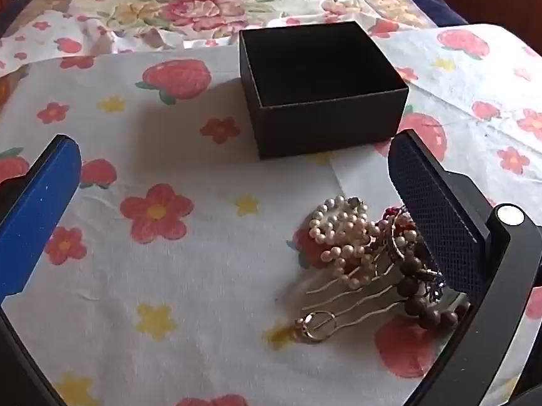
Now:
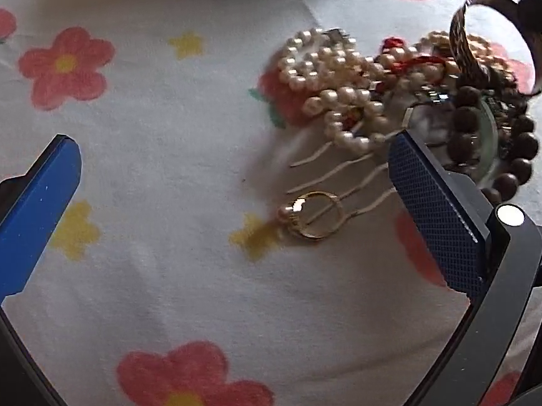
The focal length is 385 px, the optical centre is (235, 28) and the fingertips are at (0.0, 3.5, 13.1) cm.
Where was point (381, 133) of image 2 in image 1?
[369, 276]
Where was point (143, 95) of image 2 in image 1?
[212, 239]
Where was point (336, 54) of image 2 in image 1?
[350, 219]
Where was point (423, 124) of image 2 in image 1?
[399, 273]
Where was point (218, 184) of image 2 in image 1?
[259, 301]
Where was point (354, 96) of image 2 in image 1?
[354, 252]
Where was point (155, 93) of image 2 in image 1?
[221, 238]
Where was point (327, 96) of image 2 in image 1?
[335, 251]
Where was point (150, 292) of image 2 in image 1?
[206, 362]
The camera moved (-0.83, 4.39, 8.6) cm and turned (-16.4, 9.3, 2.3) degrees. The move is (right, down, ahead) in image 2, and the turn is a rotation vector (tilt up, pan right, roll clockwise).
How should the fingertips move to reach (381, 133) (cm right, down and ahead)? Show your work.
In image 1: (369, 276)
Lens distortion: too large to triangulate
Estimated depth ≈ 15.1 cm
Right of the camera ≈ 6.2 cm
Down from the camera ≈ 4.5 cm
From the fingertips = (right, down, depth) - fingertips = (6.2, 4.5, 15.1) - (0.0, 3.5, 13.1) = (6.2, 1.0, 2.0) cm
Would closing now pinch that exact spot? no
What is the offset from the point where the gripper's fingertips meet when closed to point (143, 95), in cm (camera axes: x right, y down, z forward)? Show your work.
In image 1: (212, 239)
Lens distortion: too large to triangulate
Estimated depth ≈ 18.0 cm
Right of the camera ≈ -4.4 cm
Down from the camera ≈ 3.3 cm
From the fingertips = (right, down, depth) - fingertips = (-4.4, 3.3, 18.0) - (0.0, 3.5, 13.1) = (-4.4, -0.2, 4.9) cm
Would closing now pinch that exact spot? no
